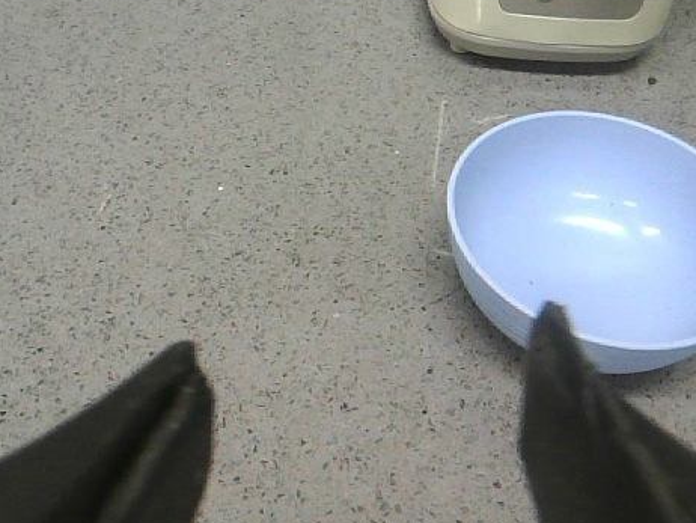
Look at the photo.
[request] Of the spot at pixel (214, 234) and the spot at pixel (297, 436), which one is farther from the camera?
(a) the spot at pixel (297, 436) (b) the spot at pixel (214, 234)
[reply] (b) the spot at pixel (214, 234)
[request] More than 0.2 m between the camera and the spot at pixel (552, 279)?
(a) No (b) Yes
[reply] (b) Yes
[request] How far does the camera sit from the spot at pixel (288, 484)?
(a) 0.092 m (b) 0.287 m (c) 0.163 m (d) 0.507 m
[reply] (b) 0.287 m
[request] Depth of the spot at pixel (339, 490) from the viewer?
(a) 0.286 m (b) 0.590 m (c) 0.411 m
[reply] (a) 0.286 m
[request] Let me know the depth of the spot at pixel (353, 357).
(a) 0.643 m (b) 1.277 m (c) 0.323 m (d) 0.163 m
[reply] (c) 0.323 m
